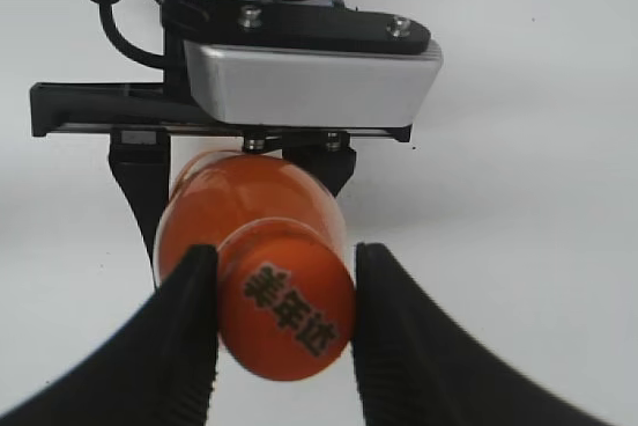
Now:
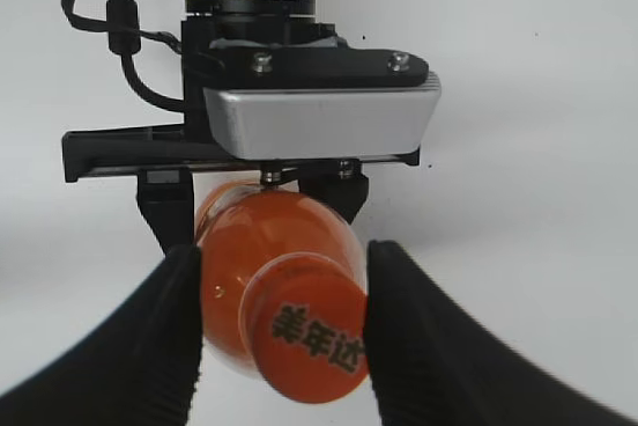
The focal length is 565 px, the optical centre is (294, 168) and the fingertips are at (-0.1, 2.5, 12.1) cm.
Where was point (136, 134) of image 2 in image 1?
[112, 90]
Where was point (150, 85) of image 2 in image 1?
[129, 37]
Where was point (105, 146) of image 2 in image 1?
[78, 100]
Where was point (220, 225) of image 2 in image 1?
[194, 187]
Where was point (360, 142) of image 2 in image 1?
[351, 112]
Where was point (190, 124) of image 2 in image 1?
[169, 82]
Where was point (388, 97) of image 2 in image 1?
[386, 64]
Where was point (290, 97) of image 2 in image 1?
[279, 57]
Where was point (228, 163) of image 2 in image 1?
[209, 127]
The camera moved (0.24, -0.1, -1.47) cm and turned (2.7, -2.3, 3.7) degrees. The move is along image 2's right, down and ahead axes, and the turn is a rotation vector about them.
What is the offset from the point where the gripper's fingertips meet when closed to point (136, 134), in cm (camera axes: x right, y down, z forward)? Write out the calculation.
Same point in image 1: (112, 90)
Lens distortion: small
Without the rotation = (112, 90) rotated by (-2.7, 2.3, -3.7) degrees = (134, 129)
Parallax in y = 129 − 134 = -5 px, too small to triangulate
Depth ≈ 24.7 cm
Right of the camera = (x − centre x) × depth ÷ focal length = (136 − 294) × 24.7 ÷ 565 = -6.9 cm
Down from the camera = (y − centre y) × depth ÷ focal length = (134 − 168) × 24.7 ÷ 565 = -1.5 cm
From the fingertips = (right, down, depth) − fingertips = (-6.9, -1.5, 24.7) − (-0.1, 2.5, 12.1) = (-6.8, -4.0, 12.6) cm
Between the fingers? no
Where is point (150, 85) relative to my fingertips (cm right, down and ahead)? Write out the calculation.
Same point in image 1: (129, 37)
Lens distortion: small
Without the rotation = (129, 37) rotated by (-2.7, 2.3, -3.7) degrees = (148, 76)
Parallax in y = 76 − 85 = -9 px, too small to triangulate
Depth ≈ 35.1 cm
Right of the camera = (x − centre x) × depth ÷ focal length = (150 − 294) × 35.1 ÷ 565 = -8.9 cm
Down from the camera = (y − centre y) × depth ÷ focal length = (85 − 168) × 35.1 ÷ 565 = -5.2 cm
From the fingertips = (right, down, depth) − fingertips = (-8.9, -5.2, 35.1) − (-0.1, 2.5, 12.1) = (-8.8, -7.7, 23.0) cm
Between the fingers? no
